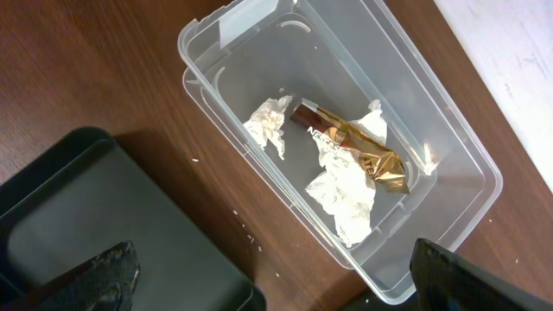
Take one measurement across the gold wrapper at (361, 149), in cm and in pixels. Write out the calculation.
True span: about 15.5 cm
Endpoints: (301, 104), (406, 183)
Apparent span = sqrt((406 - 301)^2 + (183 - 104)^2) = 131 px
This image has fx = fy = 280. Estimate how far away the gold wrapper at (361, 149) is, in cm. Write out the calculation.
Depth = focal length * true span / apparent span = 280 * 15.5 / 131 = 33.1 cm
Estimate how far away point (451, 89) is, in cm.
41.9
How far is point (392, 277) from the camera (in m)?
0.290
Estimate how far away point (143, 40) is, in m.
0.320
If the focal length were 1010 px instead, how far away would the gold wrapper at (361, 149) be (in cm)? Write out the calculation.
Depth = focal length * true span / apparent span = 1010 * 15.5 / 131 = 119.5 cm
